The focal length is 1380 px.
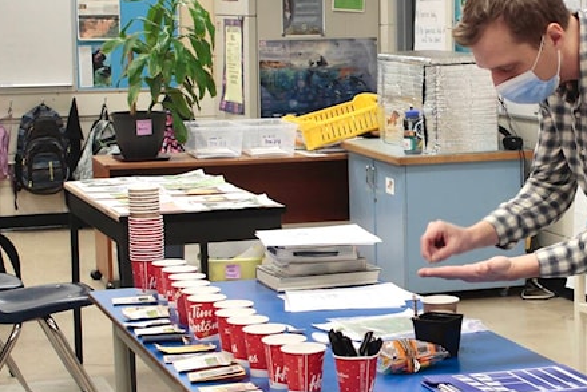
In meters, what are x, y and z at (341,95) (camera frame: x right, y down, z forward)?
(0.31, -0.64, 8.74)

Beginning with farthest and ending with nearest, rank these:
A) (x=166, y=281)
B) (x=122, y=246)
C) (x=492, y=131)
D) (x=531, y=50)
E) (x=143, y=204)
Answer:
(x=492, y=131) > (x=122, y=246) > (x=143, y=204) > (x=166, y=281) > (x=531, y=50)

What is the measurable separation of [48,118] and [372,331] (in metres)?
6.48

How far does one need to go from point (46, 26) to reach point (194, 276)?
20.0 feet

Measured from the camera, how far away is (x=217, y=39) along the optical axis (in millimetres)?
9307

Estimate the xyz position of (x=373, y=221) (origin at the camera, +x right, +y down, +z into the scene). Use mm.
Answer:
(404, 128, 6945)

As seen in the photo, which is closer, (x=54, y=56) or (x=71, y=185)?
(x=71, y=185)

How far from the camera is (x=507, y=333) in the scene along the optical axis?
20.0 feet

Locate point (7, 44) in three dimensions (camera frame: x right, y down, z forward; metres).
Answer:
(-1.84, -0.98, 9.09)

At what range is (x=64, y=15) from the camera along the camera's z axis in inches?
360

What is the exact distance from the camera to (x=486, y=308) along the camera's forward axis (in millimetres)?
6631

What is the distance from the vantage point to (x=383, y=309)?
10.7 feet

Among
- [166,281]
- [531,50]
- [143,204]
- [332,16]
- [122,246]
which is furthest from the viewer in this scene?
[332,16]

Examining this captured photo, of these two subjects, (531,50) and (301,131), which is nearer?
(531,50)

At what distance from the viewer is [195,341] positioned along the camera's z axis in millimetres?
3053

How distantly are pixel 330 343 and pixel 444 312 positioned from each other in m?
0.53

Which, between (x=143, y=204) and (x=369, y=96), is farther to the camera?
(x=369, y=96)

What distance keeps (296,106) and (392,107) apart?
1.86 m

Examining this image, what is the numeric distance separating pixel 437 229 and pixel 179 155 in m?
4.33

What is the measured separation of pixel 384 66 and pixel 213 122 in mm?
946

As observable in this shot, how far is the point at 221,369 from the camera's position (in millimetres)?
2758

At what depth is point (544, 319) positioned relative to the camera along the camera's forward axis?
251 inches

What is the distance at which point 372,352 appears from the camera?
8.30 ft
